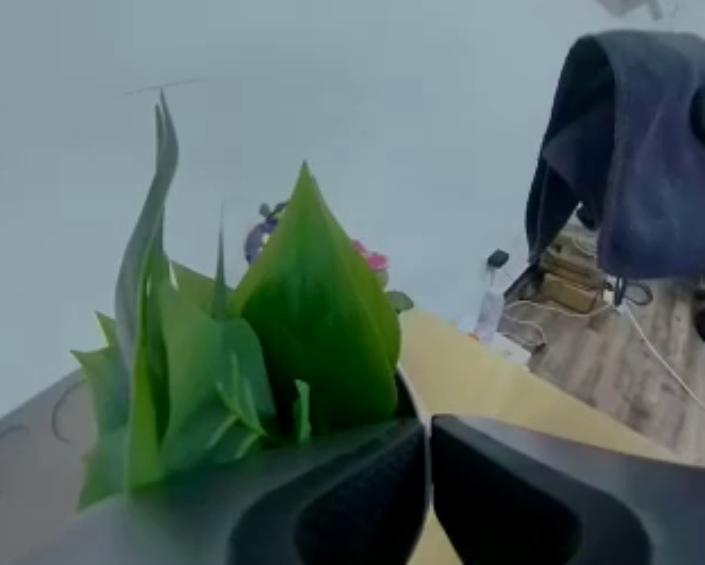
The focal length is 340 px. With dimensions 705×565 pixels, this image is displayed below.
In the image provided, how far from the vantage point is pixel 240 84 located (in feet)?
1.160

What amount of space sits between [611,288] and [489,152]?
3.454 feet

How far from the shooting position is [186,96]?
32.4 centimetres

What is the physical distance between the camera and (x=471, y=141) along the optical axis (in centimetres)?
70.5

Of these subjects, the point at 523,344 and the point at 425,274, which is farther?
the point at 523,344

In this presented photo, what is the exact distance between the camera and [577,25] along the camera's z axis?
78.4cm

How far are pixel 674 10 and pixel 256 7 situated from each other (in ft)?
8.198

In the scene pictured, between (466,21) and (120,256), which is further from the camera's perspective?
(466,21)

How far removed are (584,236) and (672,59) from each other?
154.3 cm

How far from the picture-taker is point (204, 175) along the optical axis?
384mm

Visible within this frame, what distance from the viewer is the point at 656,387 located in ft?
3.378

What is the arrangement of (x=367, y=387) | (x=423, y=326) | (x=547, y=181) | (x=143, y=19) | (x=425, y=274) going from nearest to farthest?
1. (x=367, y=387)
2. (x=547, y=181)
3. (x=143, y=19)
4. (x=423, y=326)
5. (x=425, y=274)

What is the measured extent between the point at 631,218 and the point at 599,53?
0.237ft

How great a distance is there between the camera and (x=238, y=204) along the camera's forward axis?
43.2cm

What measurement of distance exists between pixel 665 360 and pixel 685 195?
1.624m

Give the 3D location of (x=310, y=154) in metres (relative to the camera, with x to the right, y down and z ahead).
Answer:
(-0.063, -0.179, 0.466)

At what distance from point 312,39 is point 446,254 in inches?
24.74

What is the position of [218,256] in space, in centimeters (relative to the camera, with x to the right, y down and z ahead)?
(-17.1, -3.1, 43.0)

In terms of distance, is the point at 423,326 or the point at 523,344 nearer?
the point at 423,326

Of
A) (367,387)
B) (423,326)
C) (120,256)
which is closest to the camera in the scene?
(367,387)

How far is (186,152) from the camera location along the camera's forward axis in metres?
0.356

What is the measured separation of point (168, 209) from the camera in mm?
376

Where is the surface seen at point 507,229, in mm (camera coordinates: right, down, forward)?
(537, -184, 1091)
